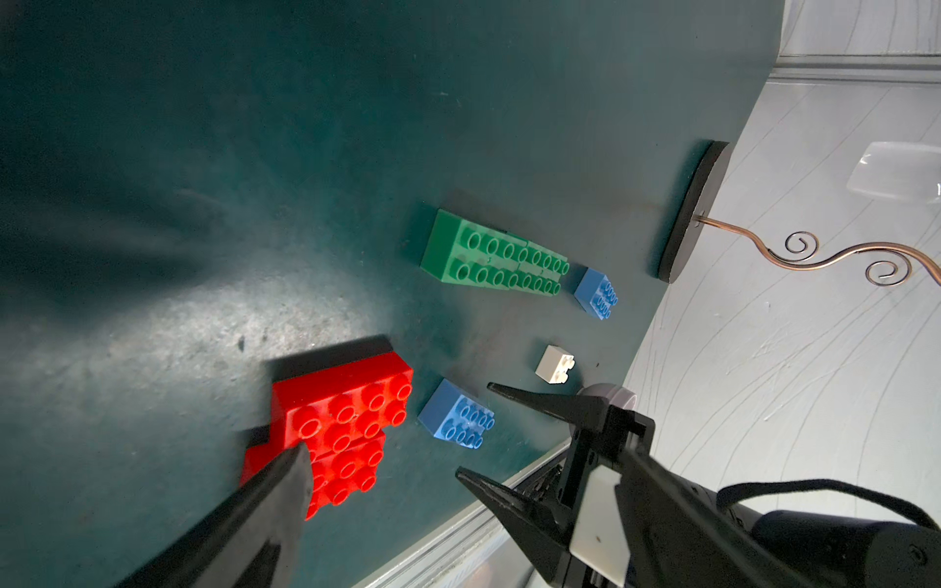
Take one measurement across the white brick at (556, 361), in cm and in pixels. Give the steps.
Real size ≈ 3.5 cm
Edges: (547, 382), (563, 349)
Size in the image = sqrt((563 - 547)^2 + (382 - 349)^2) = 37 px
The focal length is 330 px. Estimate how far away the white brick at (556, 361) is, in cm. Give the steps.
Distance = focal length * real size / size in the image = 330 * 3.5 / 37 = 31.2 cm
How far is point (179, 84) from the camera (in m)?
0.089
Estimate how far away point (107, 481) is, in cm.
11.3
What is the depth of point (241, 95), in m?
0.099
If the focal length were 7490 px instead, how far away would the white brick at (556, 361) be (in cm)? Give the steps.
Distance = focal length * real size / size in the image = 7490 * 3.5 / 37 = 708.5 cm
